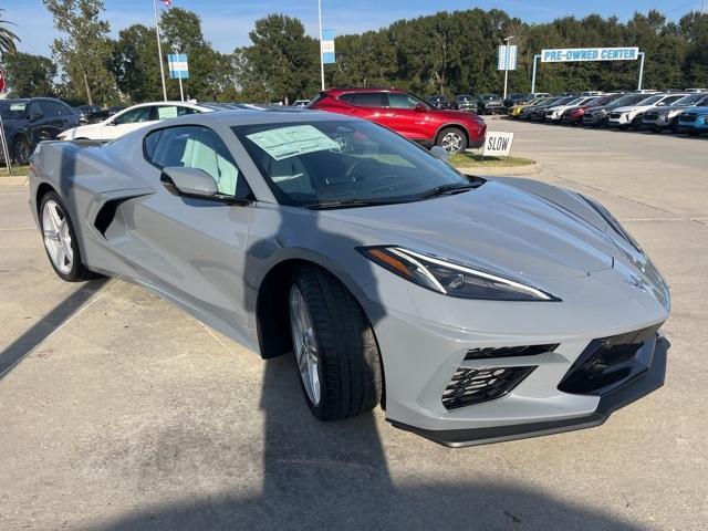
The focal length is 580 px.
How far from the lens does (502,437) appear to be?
218 centimetres

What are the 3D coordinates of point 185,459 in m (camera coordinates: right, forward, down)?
(-0.72, 2.50, 0.83)

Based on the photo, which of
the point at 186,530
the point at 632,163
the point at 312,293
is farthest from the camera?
the point at 632,163

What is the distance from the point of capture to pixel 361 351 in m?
2.35

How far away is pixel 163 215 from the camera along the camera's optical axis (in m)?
3.42

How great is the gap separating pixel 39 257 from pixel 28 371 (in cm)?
273

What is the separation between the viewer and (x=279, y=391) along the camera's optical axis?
3051 millimetres

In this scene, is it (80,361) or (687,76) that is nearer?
(80,361)

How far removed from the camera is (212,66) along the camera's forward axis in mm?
73875

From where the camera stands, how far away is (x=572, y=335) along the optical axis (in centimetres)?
213

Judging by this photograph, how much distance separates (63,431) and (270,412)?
3.13 feet

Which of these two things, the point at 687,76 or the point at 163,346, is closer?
the point at 163,346

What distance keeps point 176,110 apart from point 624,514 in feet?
36.3

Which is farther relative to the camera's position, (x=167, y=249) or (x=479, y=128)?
(x=479, y=128)

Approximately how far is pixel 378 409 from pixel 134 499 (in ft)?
3.76

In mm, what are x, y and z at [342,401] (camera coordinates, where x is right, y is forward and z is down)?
(-49, 2461, 573)

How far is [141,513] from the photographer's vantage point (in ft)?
7.12

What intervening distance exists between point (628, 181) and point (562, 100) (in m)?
30.3

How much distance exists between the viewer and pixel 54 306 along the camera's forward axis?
4277mm

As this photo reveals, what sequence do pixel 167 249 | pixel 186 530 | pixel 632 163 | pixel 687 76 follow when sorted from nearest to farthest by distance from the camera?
pixel 186 530 → pixel 167 249 → pixel 632 163 → pixel 687 76

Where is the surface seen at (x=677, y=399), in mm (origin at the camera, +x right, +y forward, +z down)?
(1620, 2914, 673)

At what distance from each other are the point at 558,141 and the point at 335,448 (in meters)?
21.2

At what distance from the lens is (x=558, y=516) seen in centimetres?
214
